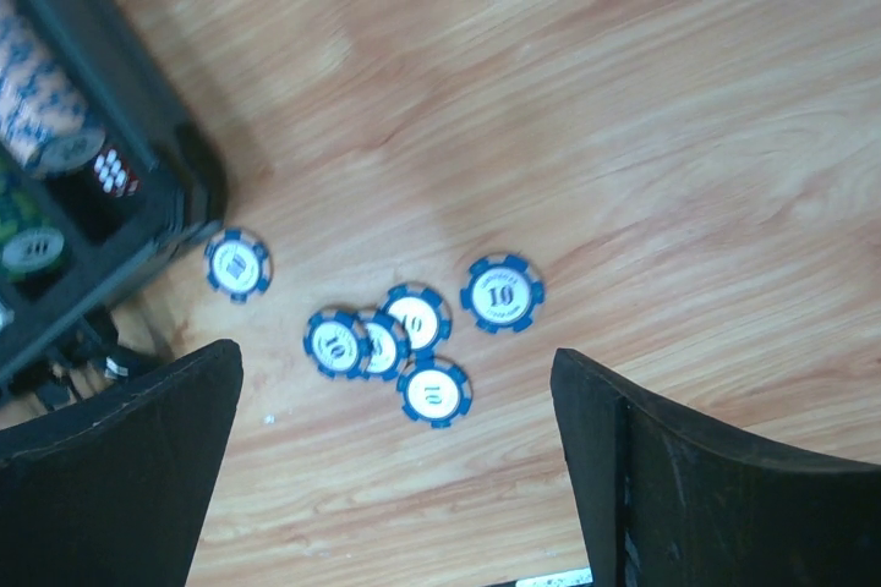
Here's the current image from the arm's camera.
[request] Estimate the left/right move needed to align the gripper with the blue-and-white striped poker chip at (504, 292). Tell me briefly.
[reply] Just about 49 mm to the right.
[request] In the direction the gripper is pointing, how far off is the blue-and-white striped poker chip at (504, 292)? Tell me briefly.
[reply] Around 79 mm forward.
